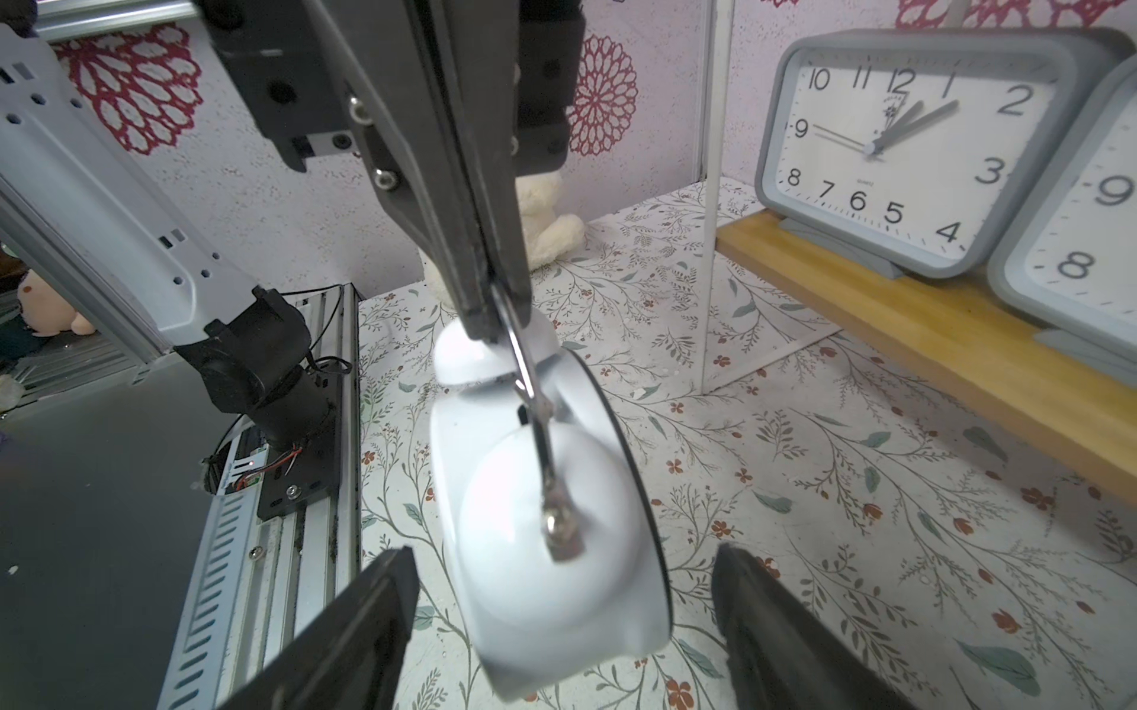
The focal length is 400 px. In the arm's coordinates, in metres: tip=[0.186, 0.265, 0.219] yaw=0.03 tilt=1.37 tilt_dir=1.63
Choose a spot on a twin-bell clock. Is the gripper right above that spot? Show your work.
Twin-bell clock: at (540, 528)
Spot straight below the gripper: (566, 574)
Error right in the picture ≈ -0.002 m
Error up in the picture ≈ -0.003 m
Picture right, in the arm's axes = (cos(yaw), sin(yaw)) = (cos(0.03), sin(0.03)) = (1.000, 0.030)
Picture up, in the arm's axes = (-sin(yaw), cos(yaw)) = (-0.030, 1.000)
Move = error right · picture right + error up · picture up = -0.002 · (1.000, 0.030) + (-0.003) · (-0.030, 1.000) = (-0.002, -0.003) m
Target = tip + move = (0.186, 0.265) + (-0.002, -0.003) = (0.184, 0.262) m
Length of the move = √((-0.002)² + (-0.003)²) = 0.004 m
Lined up (within 0.02 m)? 0.004 < 0.02, so yes
